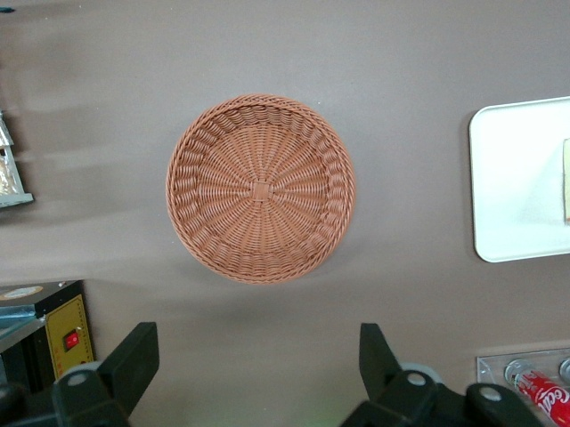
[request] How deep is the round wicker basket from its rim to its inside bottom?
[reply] 42 mm
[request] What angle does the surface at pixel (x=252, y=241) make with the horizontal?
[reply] 4 degrees
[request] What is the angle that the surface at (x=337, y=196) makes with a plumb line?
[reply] 37 degrees
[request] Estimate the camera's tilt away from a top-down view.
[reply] 7 degrees
